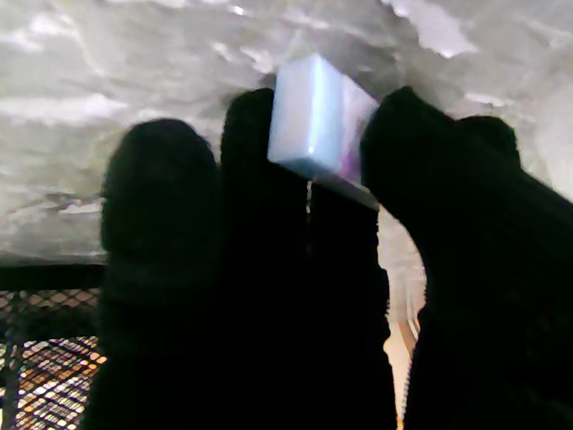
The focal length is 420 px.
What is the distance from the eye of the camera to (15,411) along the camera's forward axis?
0.19 meters

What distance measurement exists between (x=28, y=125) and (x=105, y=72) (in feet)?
0.08

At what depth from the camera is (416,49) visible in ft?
0.27

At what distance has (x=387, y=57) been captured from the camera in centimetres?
8.2

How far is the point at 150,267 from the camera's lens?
0.08 meters

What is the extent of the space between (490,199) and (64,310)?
0.18 metres

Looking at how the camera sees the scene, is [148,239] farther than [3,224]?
No

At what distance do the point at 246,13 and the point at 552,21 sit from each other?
0.06 meters

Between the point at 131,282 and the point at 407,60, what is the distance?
67 mm

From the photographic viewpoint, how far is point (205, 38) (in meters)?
0.07

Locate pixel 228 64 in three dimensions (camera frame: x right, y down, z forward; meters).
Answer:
(-0.011, -0.029, 0.081)

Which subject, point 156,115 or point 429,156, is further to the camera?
point 156,115

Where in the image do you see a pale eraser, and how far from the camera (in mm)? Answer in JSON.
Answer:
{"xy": [311, 115], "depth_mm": 83}

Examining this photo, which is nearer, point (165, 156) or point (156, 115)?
point (165, 156)

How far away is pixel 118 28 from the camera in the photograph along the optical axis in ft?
0.23

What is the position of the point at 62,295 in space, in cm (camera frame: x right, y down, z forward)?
(-8.8, 3.2, 18.5)

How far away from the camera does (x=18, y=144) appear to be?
99 millimetres

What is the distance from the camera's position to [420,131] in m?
0.07
